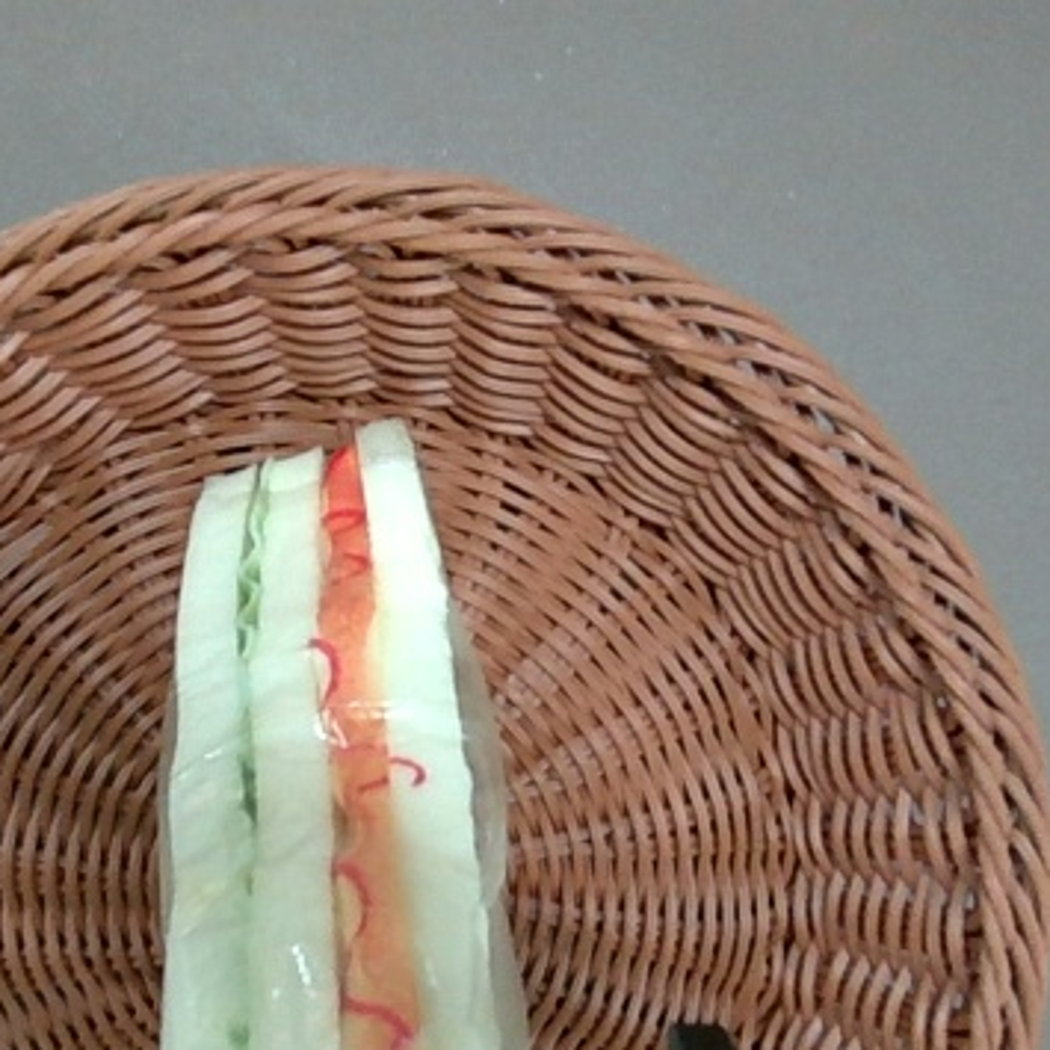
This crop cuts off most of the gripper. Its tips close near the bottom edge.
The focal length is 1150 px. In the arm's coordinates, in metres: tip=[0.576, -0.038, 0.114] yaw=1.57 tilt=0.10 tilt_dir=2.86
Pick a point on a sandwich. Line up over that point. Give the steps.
Sandwich: at (329, 865)
Spot straight below the gripper: (337, 1042)
Gap right in the picture ≈ -0.001 m
Gap up in the picture ≈ 0.024 m
Picture right, in the arm's axes = (cos(yaw), sin(yaw)) = (cos(1.57), sin(1.57)) = (0.001, 1.000)
Picture up, in the arm's axes = (-sin(yaw), cos(yaw)) = (-1.000, 0.001)
Move = gap right · picture right + gap up · picture up = -0.001 · (0.001, 1.000) + 0.024 · (-1.000, 0.001) = (-0.024, -0.001) m
Goal = tip + move = (0.576, -0.038) + (-0.024, -0.001) = (0.552, -0.039) m
Length of the move = √((-0.024)² + (-0.001)²) = 0.024 m
Lined up before moving (within 0.02 m)? 0.024 ≥ 0.02, so no
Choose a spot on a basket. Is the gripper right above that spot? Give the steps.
Basket: at (773, 631)
Spot straight below the gripper: (337, 1042)
Gap right in the picture ≈ 0.095 m
Gap up in the picture ≈ 0.054 m
Picture right, in the arm's axes = (cos(yaw), sin(yaw)) = (cos(1.57), sin(1.57)) = (0.001, 1.000)
Picture up, in the arm's axes = (-sin(yaw), cos(yaw)) = (-1.000, 0.001)
Move = gap right · picture right + gap up · picture up = 0.095 · (0.001, 1.000) + 0.054 · (-1.000, 0.001) = (-0.054, 0.095) m
Goal = tip + move = (0.576, -0.038) + (-0.054, 0.095) = (0.522, 0.057) m
Length of the move = √((-0.054)² + 0.095²) = 0.109 m
Lined up (within 0.02 m)? 0.109 ≥ 0.02, so no
